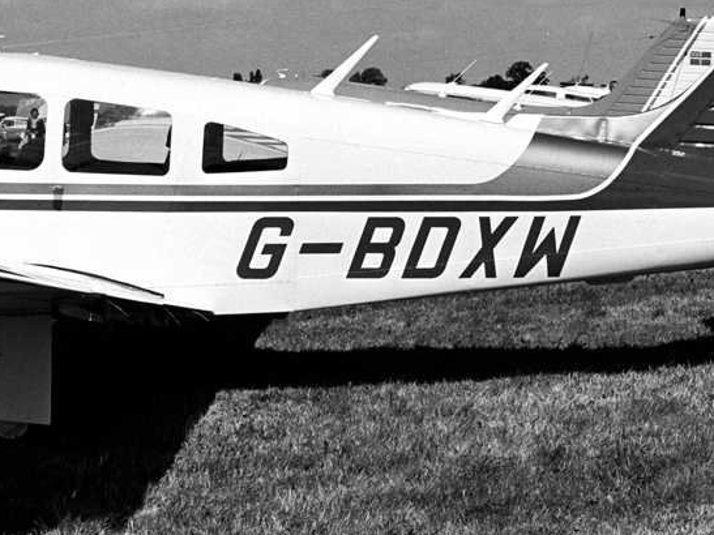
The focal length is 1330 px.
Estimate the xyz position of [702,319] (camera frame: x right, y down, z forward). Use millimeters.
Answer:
(2623, 387, 10404)

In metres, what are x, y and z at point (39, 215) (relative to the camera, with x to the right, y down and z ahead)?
(-1.81, -0.29, 7.49)

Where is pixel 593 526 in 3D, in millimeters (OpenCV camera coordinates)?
(1030, 1134, 5993)

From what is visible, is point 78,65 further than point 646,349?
No

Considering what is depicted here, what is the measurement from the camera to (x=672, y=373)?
337 inches

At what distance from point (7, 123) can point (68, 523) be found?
8.72 ft

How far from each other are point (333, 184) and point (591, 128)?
33.8 ft

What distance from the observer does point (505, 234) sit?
7.98 metres

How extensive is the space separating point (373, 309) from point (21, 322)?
4455mm

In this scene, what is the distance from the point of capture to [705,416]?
7573 mm

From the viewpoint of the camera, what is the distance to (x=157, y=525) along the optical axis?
6.01m

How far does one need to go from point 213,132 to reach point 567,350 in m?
3.13

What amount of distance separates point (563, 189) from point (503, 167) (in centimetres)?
39

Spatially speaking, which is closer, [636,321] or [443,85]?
[636,321]

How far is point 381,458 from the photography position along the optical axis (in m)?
6.95

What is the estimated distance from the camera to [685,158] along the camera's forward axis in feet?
27.1

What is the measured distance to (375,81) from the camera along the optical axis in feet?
98.1

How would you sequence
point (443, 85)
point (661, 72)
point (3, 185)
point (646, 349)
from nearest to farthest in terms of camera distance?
point (3, 185) < point (646, 349) < point (661, 72) < point (443, 85)

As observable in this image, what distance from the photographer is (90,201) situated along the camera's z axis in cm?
754

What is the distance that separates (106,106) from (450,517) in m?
3.11

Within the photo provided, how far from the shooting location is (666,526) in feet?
19.7

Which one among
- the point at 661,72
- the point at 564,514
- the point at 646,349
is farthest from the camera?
the point at 661,72

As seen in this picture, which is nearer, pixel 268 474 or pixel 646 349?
pixel 268 474
